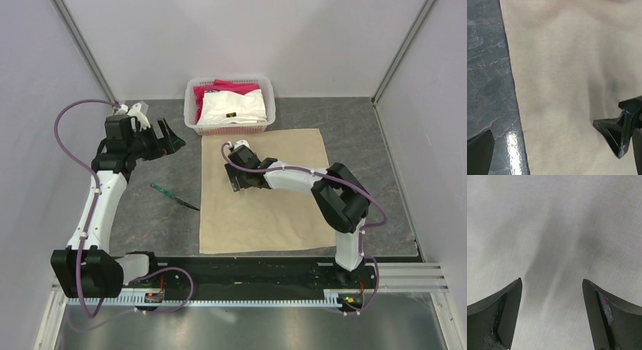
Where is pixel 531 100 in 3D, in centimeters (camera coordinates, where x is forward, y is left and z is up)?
(38.4, 3.6, -2.1)

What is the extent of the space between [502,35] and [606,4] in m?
0.219

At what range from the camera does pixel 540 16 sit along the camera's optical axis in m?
0.406

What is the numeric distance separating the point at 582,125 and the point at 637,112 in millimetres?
134

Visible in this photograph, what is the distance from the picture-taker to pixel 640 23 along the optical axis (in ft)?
1.696

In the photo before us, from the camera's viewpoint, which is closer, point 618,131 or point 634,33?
point 618,131

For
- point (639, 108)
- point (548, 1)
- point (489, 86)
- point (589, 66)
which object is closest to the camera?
point (639, 108)

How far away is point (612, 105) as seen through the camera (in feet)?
1.510

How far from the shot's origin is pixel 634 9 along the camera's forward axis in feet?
1.677

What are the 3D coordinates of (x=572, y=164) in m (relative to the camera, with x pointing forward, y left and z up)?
(0.407, -0.031, -0.131)

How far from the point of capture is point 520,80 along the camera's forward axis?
14.93 inches

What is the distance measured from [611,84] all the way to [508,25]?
21.5 cm

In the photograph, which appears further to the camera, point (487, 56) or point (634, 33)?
point (634, 33)

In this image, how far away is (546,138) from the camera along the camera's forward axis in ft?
1.279

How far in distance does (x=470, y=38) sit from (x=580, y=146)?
24.4 centimetres

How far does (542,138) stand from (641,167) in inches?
10.56

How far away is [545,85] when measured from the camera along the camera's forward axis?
0.398 metres

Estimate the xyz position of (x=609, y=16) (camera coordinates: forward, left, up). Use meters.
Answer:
(0.476, -0.106, 0.135)

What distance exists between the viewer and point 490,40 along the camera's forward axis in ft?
1.198

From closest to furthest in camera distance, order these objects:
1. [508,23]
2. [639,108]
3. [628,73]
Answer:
[639,108], [508,23], [628,73]

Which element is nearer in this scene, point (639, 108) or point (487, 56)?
point (639, 108)

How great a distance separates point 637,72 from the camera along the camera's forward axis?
499mm

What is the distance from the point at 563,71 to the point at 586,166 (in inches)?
6.73
